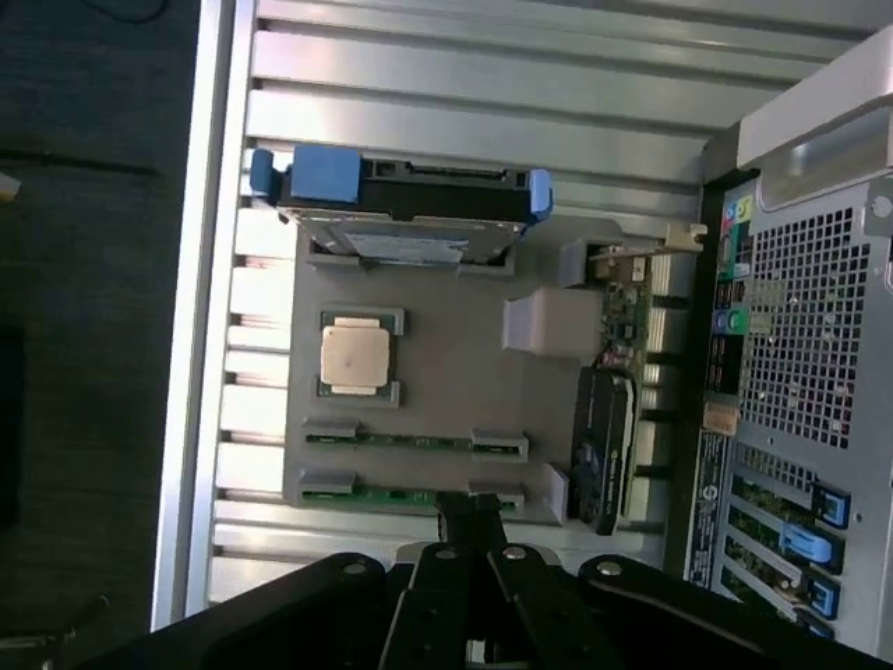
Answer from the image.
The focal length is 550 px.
[request] If the blue-labelled hard drive were moved to exactly where the square processor chip at (350, 351) is, would it look smaller in the photo? Answer in JSON.
[reply] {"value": "yes"}
[request] From the camera's view, which side of the blue-labelled hard drive faces away from the upright dark expansion card at (603, 445), right or left, so a sideways reach there won't hit the upright dark expansion card at (603, 445)? Answer in JSON.
[reply] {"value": "left"}
[request] Tap the blue-labelled hard drive on its side nearest the upright dark expansion card at (603, 445). Does it scoot right or left as the camera sees it? Answer in JSON.
[reply] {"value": "left"}
